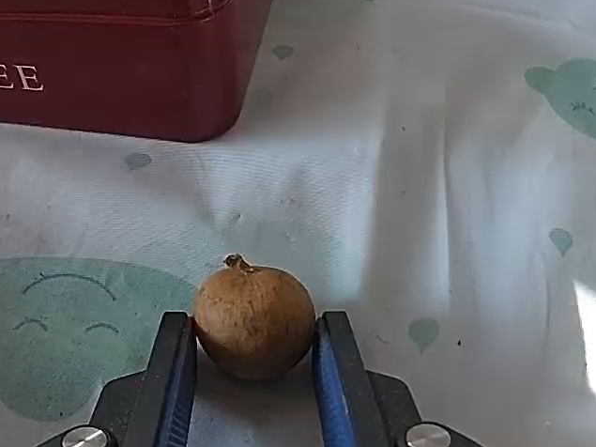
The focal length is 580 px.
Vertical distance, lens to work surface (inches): 4.8
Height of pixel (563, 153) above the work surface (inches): 0.0
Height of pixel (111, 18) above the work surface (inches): 1.6
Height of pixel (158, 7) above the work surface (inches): 1.7
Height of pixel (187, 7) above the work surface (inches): 1.7
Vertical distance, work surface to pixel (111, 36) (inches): 1.4
